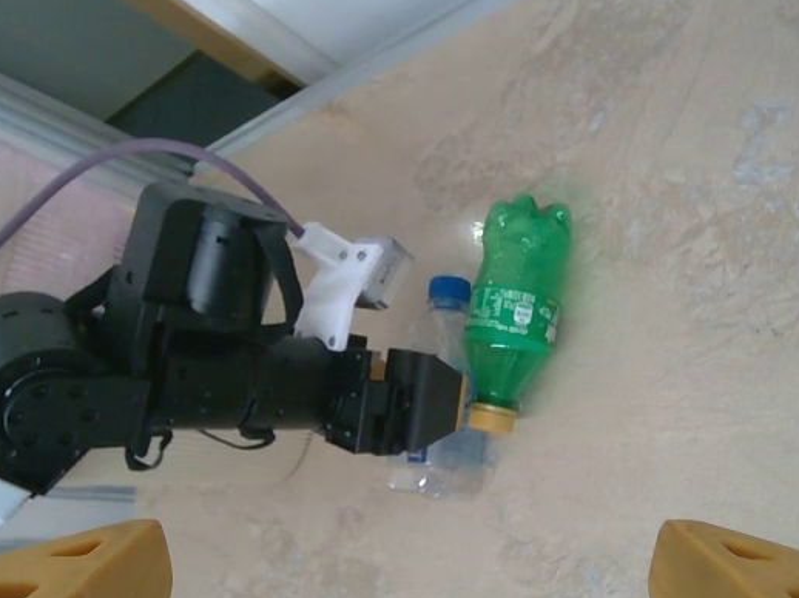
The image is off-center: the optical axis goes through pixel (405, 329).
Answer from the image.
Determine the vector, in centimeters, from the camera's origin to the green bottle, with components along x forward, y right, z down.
(40.3, 7.6, -3.1)
